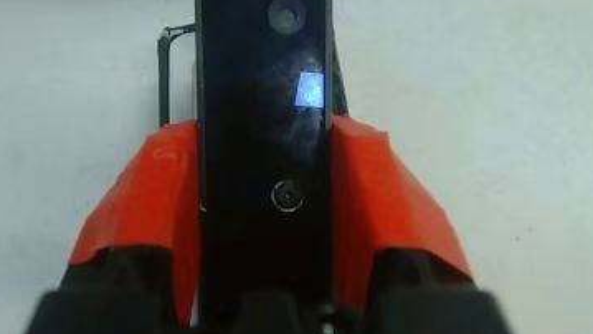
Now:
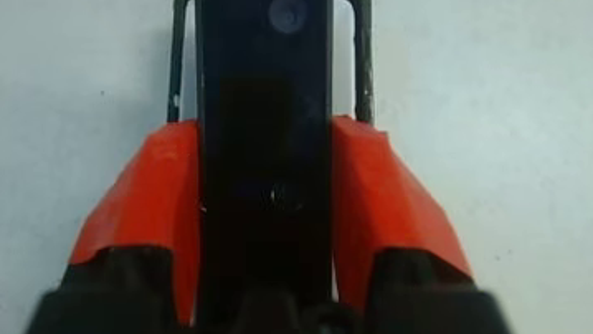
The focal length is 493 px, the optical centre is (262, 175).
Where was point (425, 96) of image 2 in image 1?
[409, 95]
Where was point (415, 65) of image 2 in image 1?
[394, 68]
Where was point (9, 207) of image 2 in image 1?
[34, 259]
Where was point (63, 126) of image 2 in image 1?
[77, 180]
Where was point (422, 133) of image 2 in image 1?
[411, 129]
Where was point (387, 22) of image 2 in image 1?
[360, 36]
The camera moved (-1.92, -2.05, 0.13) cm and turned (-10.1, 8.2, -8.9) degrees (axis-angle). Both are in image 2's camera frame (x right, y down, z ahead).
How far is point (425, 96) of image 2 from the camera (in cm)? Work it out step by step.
Same point in image 1: (409, 95)
Lens distortion: small
Corrected for the turn = (409, 95) rotated by (10.1, -8.2, 8.9) degrees = (357, 26)
Parallax in y = 26 − 96 = -70 px
Pixels from centre = 26 − 175 = -149 px
Depth = (focal length × move down − pixels from centre × move ahead) ÷ parallax = (493 × (-2.05) − (-149) × 0.13) ÷ (-70) = (-1010.65 − (-19.37)) ÷ (-70) = -991.28 ÷ (-70) = 14.2 cm
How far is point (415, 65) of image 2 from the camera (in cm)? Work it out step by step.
Same point in image 1: (394, 68)
Lens distortion: small
Corrected for the turn = (394, 68) rotated by (10.1, -8.2, 8.9) degrees = (348, -5)
Parallax in y = -5 − 65 = -70 px
Pixels from centre = -5 − 175 = -180 px
Depth = (focal length × move down − pixels from centre × move ahead) ÷ parallax = (493 × (-2.05) − (-180) × 0.13) ÷ (-70) = (-1010.65 − (-23.4)) ÷ (-70) = -987.25 ÷ (-70) = 14.1 cm
